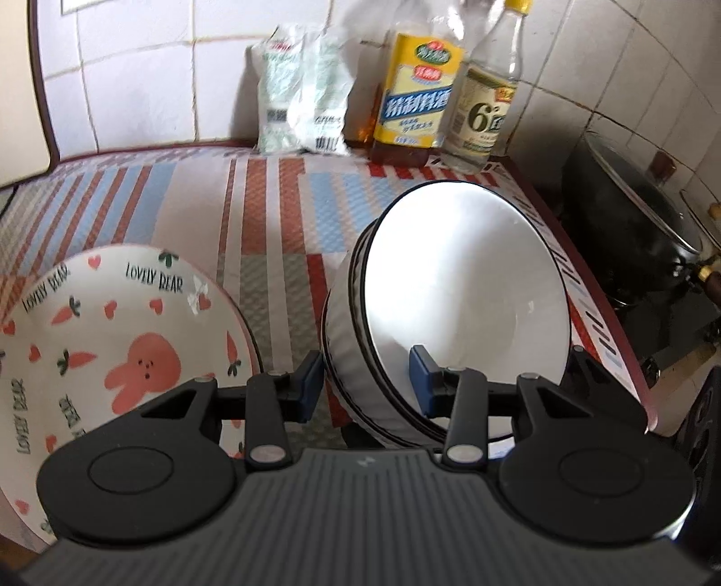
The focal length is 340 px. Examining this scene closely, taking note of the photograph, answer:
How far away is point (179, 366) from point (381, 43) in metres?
0.376

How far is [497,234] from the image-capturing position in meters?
0.163

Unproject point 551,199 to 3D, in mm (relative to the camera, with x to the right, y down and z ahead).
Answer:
(353, -148, 547)

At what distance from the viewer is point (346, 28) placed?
0.973 feet

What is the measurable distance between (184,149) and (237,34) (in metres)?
0.150

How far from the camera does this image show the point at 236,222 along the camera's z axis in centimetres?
28.5

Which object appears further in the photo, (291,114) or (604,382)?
(291,114)

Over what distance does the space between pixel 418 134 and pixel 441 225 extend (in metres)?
0.239

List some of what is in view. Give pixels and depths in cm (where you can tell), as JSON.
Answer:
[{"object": "striped mat", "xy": [225, 203], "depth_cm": 29.6}, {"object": "glass lid", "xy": [644, 185]}]

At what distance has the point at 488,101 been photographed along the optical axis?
32.9 cm

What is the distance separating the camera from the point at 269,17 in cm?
26.8

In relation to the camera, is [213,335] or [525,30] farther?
[525,30]

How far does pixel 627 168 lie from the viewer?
39.7 cm

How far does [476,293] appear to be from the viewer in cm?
17.2

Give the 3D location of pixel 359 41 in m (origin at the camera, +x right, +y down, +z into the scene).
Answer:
(-0.004, -0.264, 0.307)

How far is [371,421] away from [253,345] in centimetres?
7.7

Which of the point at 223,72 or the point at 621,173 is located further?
the point at 621,173

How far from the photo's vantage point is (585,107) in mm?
415
